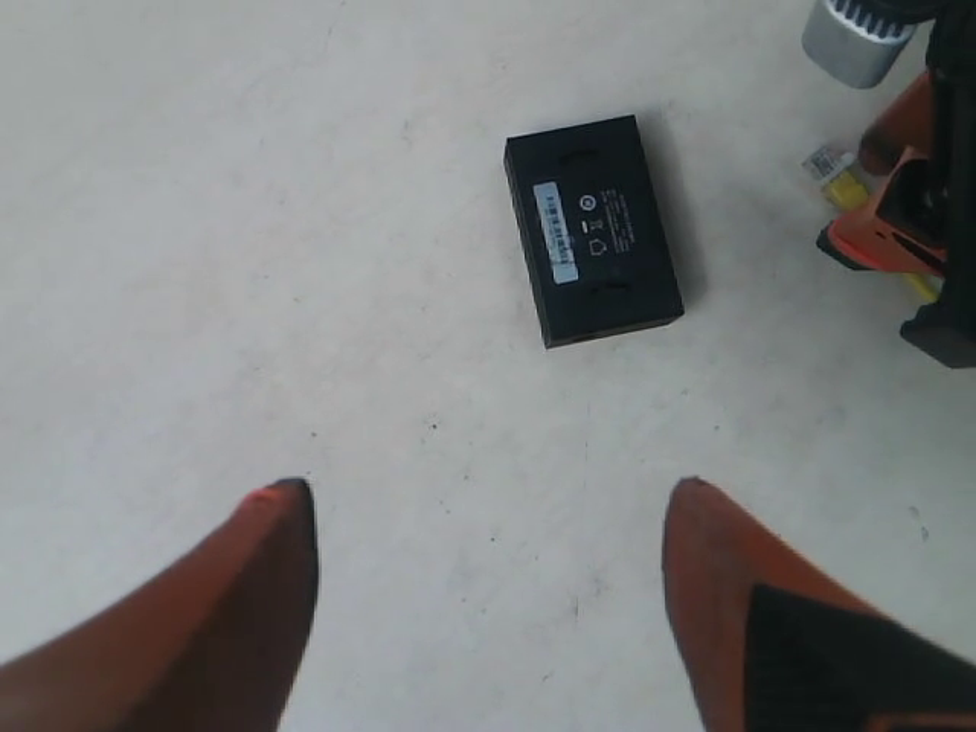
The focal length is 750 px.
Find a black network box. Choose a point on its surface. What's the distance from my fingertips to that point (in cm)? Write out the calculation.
Where the fingertips would meet: pixel (497, 531), depth ≈ 12.0 cm
Black network box: pixel (598, 258), depth ≈ 28.7 cm
Ahead = object depth - fingertip depth = 28.7 - 12.0 = 16.7 cm
Right of the fingertips ≈ 4.1 cm
Down from the fingertips ≈ -6.0 cm
Distance = √(ahead² + right² + down²) = √(16.7² + 4.1² + (-6.0)²) = 18.2 cm
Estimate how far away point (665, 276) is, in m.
0.29
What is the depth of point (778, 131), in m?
0.32
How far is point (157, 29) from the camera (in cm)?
32.3
